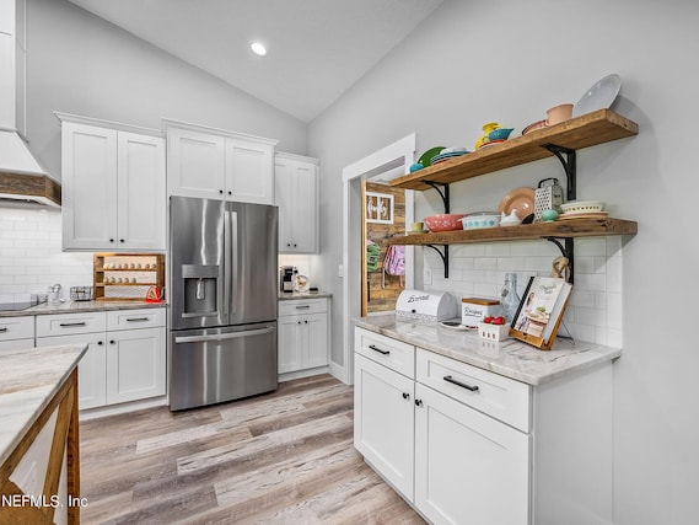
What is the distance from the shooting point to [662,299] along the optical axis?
49.6 inches

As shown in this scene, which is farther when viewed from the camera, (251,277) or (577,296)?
(251,277)

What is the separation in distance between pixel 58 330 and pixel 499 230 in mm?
3085

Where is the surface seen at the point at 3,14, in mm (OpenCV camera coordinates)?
(-2477, -1774, 2358)

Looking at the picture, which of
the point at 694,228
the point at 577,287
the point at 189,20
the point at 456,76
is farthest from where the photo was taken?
the point at 189,20

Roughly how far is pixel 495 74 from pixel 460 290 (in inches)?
48.5

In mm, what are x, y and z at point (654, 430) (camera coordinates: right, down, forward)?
(1154, 638, 1286)

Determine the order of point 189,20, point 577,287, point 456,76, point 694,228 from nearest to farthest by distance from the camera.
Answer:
point 694,228 → point 577,287 → point 456,76 → point 189,20

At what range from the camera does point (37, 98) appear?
2.90 metres

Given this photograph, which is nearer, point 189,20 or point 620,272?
point 620,272

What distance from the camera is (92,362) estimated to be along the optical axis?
259 cm

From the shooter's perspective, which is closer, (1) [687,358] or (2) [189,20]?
(1) [687,358]

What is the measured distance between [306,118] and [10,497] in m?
4.05

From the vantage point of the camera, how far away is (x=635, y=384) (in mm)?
1334

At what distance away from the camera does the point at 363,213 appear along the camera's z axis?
338 centimetres

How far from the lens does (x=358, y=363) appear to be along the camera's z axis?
206 cm

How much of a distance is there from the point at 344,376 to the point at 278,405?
74 centimetres

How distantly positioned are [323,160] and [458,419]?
3.08 meters

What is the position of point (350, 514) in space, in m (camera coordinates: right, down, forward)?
(0.00, 1.24, 1.64)

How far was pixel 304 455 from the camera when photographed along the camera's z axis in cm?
213

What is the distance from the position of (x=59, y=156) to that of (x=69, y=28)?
118cm

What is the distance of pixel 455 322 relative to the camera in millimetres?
1917

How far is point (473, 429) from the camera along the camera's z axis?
129cm
